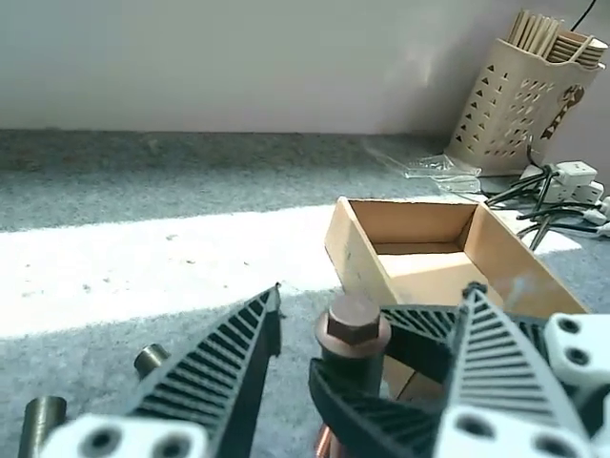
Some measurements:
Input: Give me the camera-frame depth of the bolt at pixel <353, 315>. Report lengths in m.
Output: 0.117 meters
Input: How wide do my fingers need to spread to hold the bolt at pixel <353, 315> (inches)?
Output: 0.5 inches
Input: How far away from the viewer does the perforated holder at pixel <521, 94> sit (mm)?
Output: 518 millimeters
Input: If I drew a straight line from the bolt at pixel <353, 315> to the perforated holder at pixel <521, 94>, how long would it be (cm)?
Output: 50.7 centimeters
